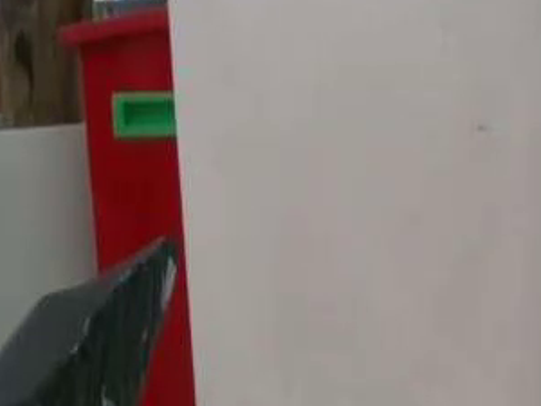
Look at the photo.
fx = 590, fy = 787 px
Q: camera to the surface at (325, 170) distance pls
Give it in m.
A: ~0.530 m
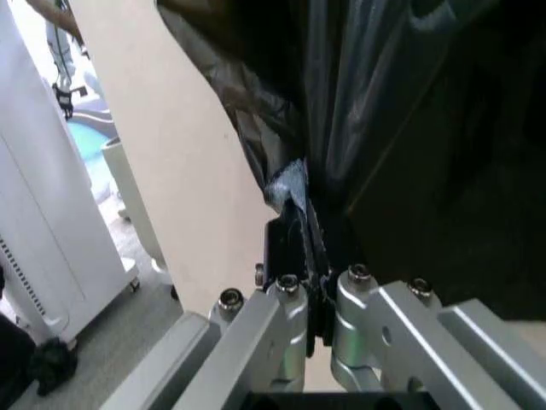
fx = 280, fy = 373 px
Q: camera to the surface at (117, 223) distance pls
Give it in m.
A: ~2.004 m
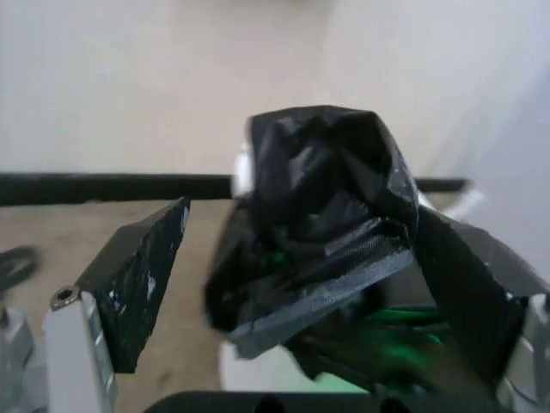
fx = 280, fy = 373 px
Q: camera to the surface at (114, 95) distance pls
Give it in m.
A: ~0.484 m
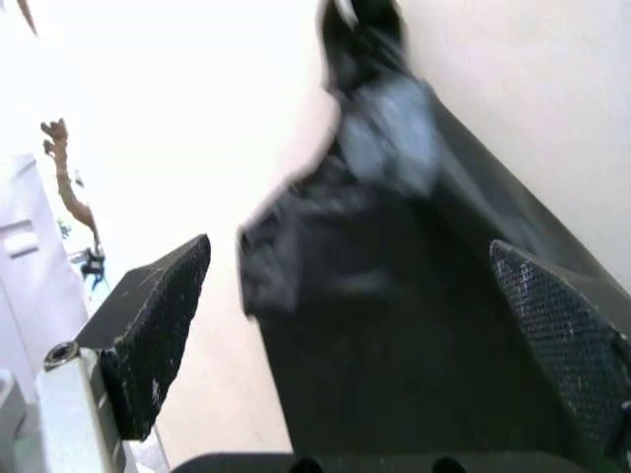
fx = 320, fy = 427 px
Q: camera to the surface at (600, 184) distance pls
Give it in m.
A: ~0.200 m
